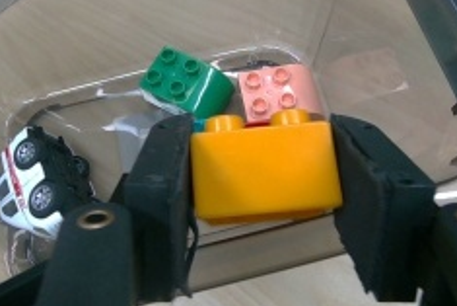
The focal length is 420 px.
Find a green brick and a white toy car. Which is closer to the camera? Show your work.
Green brick: pixel (179, 82), depth ≈ 24.3 cm
White toy car: pixel (35, 180), depth ≈ 20.2 cm
Compare the depths: 20.2 < 24.3
Closer to the camera: white toy car
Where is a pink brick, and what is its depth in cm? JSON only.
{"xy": [275, 94], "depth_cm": 23.8}
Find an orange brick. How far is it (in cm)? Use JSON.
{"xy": [261, 170], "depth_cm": 9.3}
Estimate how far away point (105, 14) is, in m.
0.299
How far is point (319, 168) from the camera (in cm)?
9.4
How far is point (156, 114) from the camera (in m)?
0.263
